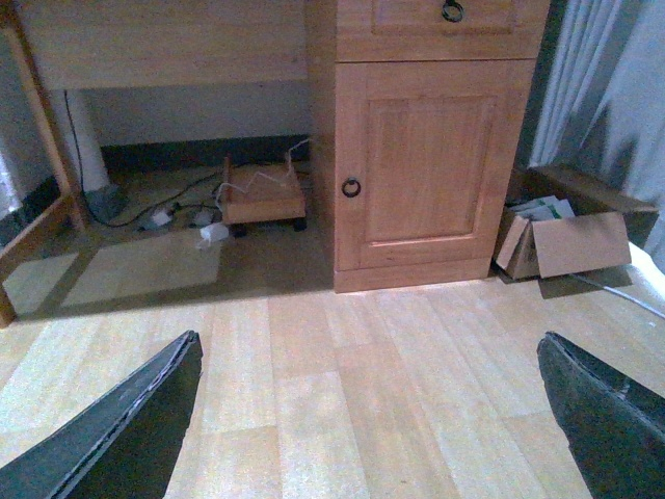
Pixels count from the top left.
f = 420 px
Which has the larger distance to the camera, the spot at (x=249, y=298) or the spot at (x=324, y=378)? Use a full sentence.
As for the spot at (x=249, y=298) and the spot at (x=324, y=378), the farther away is the spot at (x=249, y=298).
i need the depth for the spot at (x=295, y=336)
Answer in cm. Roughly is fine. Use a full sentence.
Along the camera's viewing axis, the spot at (x=295, y=336) is 91 centimetres out.
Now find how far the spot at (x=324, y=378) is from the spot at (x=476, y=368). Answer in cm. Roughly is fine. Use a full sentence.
Going straight from the spot at (x=476, y=368) to the spot at (x=324, y=378) covers 30 centimetres.
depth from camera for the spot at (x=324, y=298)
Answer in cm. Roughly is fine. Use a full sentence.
The depth at the spot at (x=324, y=298) is 102 centimetres.
